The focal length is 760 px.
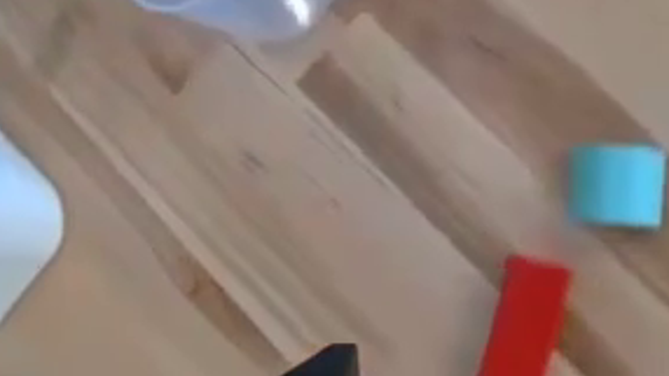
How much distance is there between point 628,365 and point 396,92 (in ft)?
0.488

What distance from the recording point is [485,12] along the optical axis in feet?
1.039

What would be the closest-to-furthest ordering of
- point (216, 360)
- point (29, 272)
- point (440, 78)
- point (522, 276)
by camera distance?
point (522, 276) < point (440, 78) < point (216, 360) < point (29, 272)

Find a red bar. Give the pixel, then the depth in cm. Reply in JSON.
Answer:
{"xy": [518, 356], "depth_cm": 28.8}

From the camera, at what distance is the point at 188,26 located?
368 mm

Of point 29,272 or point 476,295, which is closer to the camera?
point 476,295

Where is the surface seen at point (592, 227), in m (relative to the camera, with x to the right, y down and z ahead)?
(0.104, 0.016, 0.292)

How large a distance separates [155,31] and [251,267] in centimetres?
11.9

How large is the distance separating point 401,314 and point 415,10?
12.9 centimetres

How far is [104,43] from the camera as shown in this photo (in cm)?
38.3

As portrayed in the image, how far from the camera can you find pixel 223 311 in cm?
34.8

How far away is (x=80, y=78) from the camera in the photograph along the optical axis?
1.266 ft

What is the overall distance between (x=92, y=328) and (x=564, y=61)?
0.246 m

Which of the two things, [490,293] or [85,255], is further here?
[85,255]

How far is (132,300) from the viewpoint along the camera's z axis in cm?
36.6

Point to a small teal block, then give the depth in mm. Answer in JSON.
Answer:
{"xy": [618, 185], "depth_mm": 277}

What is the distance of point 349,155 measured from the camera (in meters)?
0.333

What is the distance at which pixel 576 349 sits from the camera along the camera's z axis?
0.951 feet

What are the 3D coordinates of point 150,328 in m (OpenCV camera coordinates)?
(-0.082, 0.065, 0.361)
